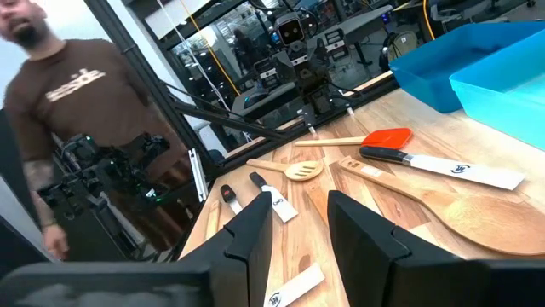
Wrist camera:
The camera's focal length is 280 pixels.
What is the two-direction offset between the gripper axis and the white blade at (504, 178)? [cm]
right by 23.8 centimetres, down by 7.4 centimetres
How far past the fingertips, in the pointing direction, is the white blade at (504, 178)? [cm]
17.6 centimetres
